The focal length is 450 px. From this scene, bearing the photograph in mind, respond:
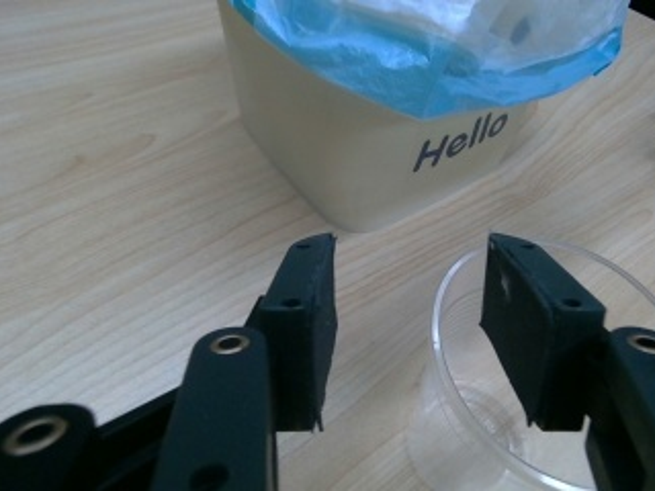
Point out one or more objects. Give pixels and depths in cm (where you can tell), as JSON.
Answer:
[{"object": "blue plastic bag", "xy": [424, 70], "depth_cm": 13.7}, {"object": "cup", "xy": [459, 408]}]

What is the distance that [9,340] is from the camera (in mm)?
207

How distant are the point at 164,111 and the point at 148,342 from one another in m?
0.17

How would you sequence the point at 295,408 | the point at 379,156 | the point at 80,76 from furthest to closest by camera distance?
the point at 80,76 > the point at 379,156 > the point at 295,408

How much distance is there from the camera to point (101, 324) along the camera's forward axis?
213 millimetres

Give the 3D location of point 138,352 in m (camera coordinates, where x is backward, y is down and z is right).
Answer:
(-0.205, 0.048, -0.084)

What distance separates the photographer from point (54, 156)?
0.28 metres

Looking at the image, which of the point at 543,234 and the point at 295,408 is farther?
the point at 543,234

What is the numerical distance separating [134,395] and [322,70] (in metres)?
0.15

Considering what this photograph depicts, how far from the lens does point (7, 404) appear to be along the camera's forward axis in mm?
190

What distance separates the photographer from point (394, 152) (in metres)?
0.21

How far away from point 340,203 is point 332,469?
0.12 meters

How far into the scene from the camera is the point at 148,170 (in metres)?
0.28

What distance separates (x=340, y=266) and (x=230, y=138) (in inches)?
4.85

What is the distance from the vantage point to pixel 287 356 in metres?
0.08

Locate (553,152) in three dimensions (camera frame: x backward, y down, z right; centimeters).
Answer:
(-30.3, -6.7, 16.1)

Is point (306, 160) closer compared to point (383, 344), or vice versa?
point (383, 344)

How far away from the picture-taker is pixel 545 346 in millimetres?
72
